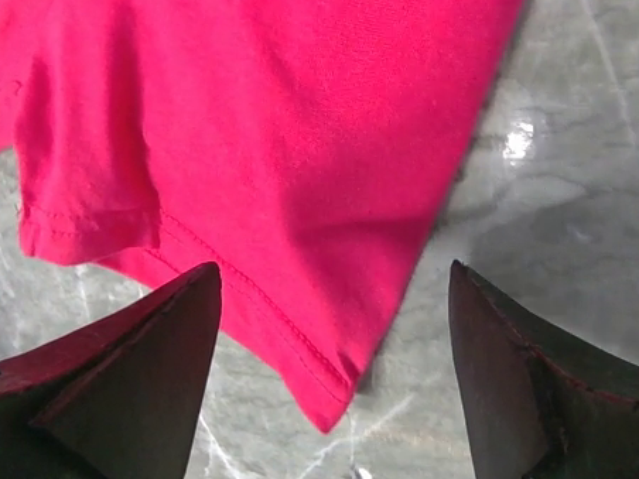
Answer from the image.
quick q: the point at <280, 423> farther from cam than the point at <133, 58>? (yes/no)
Yes.
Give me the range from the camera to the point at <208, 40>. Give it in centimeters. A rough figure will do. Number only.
16
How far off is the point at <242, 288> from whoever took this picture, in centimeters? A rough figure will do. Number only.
20
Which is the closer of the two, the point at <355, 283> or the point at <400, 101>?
point at <400, 101>
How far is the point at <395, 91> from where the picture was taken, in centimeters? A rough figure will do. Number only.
13
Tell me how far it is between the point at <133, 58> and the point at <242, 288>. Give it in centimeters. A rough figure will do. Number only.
8
